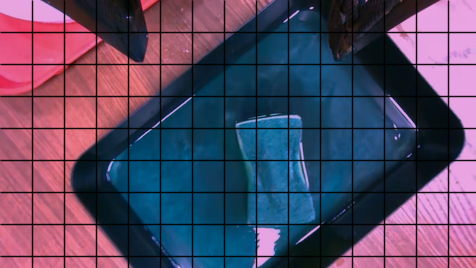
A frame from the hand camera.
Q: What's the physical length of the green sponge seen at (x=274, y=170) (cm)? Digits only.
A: 9.1
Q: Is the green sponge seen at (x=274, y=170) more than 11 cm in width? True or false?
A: False
